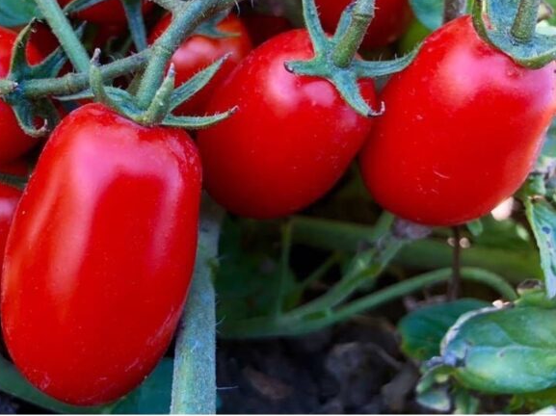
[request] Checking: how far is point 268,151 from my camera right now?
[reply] 14.5 inches.
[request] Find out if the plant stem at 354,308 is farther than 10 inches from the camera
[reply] Yes.
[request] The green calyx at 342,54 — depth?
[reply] 13.9 inches.
